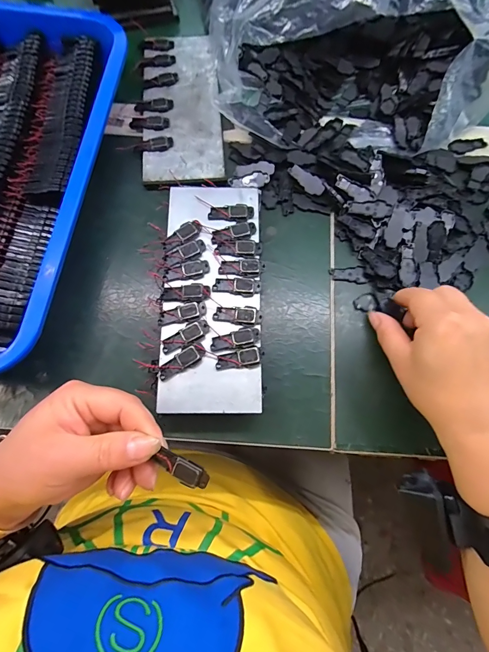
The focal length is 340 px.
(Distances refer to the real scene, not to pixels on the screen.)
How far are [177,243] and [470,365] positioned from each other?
0.23m

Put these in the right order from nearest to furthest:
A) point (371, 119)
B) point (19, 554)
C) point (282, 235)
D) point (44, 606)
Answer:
point (44, 606), point (19, 554), point (282, 235), point (371, 119)

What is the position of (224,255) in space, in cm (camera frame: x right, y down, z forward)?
(-1.7, -6.0, 29.1)

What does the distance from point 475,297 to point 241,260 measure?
21.7 centimetres

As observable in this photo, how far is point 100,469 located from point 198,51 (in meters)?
0.43

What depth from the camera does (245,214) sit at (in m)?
0.30

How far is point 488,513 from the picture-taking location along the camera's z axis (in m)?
0.22

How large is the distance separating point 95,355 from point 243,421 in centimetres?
14.0

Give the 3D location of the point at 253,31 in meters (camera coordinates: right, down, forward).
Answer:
(0.007, -0.244, 0.285)

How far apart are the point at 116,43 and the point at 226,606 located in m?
0.48

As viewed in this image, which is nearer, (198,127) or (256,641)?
(256,641)

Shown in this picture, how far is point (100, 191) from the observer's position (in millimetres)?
336

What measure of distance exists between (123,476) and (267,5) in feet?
1.23

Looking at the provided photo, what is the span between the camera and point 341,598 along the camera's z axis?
1.281 feet

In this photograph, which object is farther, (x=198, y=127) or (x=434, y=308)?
(x=198, y=127)

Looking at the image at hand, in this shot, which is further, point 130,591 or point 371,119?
point 371,119

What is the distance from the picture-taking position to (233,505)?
0.35 metres

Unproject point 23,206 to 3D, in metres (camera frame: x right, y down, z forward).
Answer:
(-0.203, -0.110, 0.317)

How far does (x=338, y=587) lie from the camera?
0.39 m

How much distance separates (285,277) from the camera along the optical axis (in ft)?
1.04

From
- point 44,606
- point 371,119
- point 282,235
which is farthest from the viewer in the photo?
point 371,119

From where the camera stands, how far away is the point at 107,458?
7.74 inches

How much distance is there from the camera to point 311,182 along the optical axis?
334 mm
